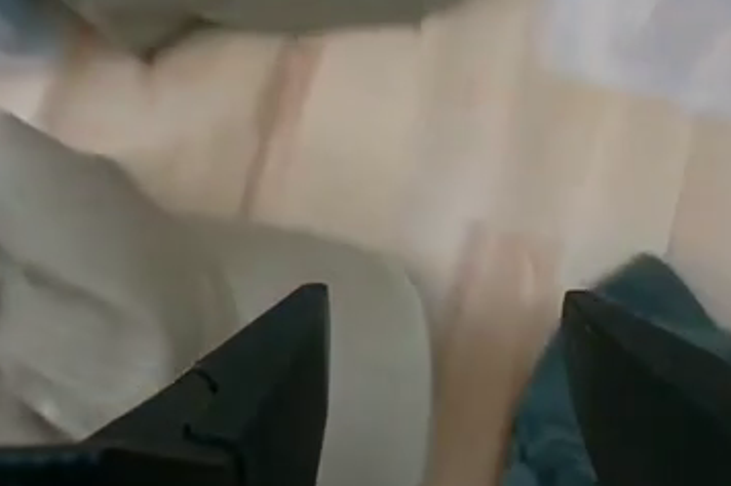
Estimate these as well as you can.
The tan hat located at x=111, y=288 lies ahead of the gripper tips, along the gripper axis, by 11.9 centimetres.
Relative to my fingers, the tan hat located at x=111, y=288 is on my left.
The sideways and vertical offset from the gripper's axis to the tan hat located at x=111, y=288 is 11.3 centimetres to the left and 5.7 centimetres down.
